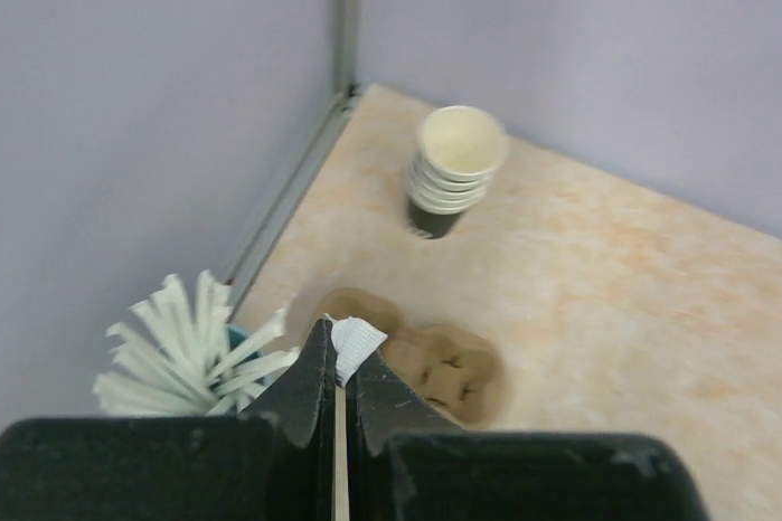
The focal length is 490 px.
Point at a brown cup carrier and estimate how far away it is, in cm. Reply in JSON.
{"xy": [444, 360], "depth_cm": 55.2}
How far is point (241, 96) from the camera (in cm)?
50.4
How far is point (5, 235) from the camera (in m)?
0.302
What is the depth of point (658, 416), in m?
0.563
